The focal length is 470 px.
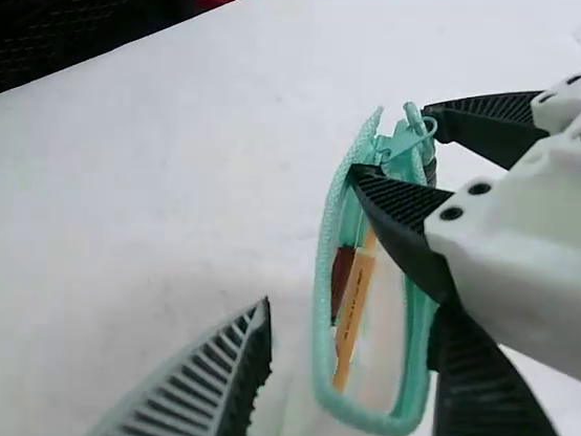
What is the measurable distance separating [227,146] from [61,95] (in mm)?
169

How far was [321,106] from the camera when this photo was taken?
1.473 feet

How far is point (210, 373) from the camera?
0.100m

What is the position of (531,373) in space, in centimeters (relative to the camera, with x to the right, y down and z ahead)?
(17.4, 11.2, 33.9)

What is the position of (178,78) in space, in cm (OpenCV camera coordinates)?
(-10.8, -13.6, 46.5)

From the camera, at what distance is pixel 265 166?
1.377 feet

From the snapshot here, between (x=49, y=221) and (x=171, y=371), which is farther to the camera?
(x=49, y=221)

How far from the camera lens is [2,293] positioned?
36.8cm

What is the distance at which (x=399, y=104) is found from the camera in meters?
0.452

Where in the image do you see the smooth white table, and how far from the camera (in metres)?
[174, 181], 0.412 metres

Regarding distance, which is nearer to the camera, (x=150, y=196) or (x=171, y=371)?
(x=171, y=371)

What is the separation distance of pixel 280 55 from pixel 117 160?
190 mm

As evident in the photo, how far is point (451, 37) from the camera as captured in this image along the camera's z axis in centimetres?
49.6

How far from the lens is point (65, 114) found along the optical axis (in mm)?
444

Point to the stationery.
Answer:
[350, 307]

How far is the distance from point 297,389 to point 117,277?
0.165 metres

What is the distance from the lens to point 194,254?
1.253 ft

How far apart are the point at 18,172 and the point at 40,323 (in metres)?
0.141
